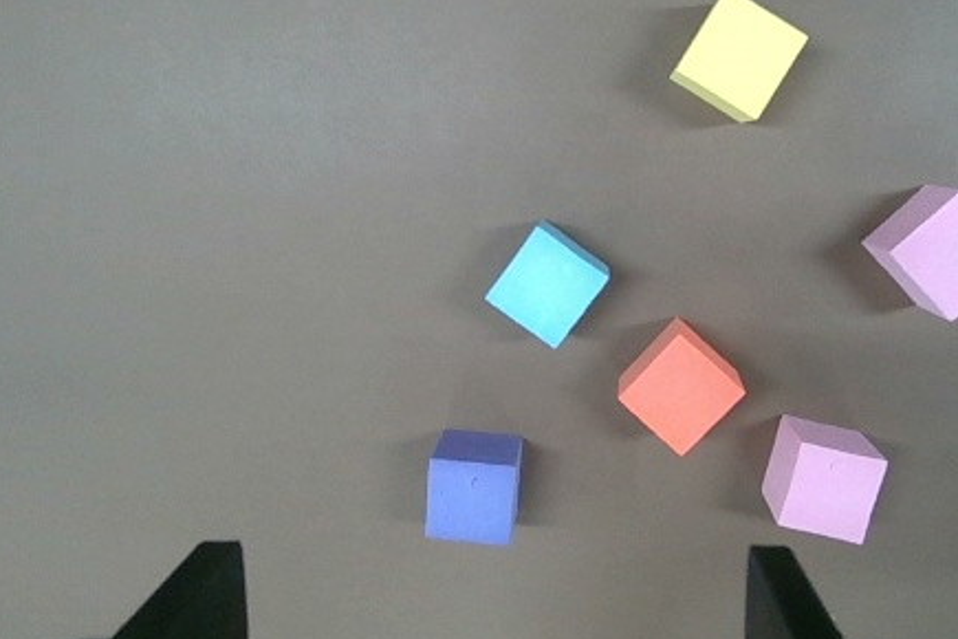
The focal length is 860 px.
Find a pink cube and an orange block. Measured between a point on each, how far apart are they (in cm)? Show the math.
Pink cube: at (822, 481), depth ≈ 57.6 cm
Orange block: at (681, 388), depth ≈ 57.1 cm
Difference across the image ≈ 11.6 cm
Depth difference = 57.6 - 57.1 = 0.5 cm
Straight-line distance = √(difference across the image² + depth difference²) = √(11.6² + 0.5²) = 11.6 cm
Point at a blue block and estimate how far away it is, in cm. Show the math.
Pixel: (553, 278)
Edge pixels: (519, 325), (578, 245)
Size in the image = √((578 - 519)² + (325 - 245)²) = 99 px
True size ≈ 6.6 cm
Depth = focal length × true size / size in the image = 860 × 6.6 / 99 = 57.3 cm
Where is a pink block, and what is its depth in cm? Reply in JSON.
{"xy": [934, 245], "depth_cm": 54.7}
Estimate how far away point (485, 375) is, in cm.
64.0
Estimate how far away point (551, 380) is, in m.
0.638
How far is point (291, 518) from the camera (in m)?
0.666
